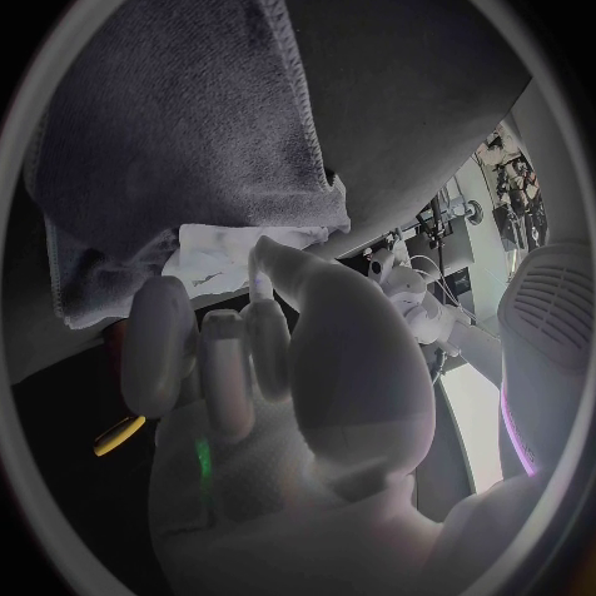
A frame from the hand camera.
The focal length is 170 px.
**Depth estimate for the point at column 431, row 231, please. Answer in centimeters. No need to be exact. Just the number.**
56

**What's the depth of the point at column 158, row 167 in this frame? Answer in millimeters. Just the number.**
48

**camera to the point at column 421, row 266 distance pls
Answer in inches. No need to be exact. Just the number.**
41

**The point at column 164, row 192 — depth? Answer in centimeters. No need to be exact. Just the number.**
6

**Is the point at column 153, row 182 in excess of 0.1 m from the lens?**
no

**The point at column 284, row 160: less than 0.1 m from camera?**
yes

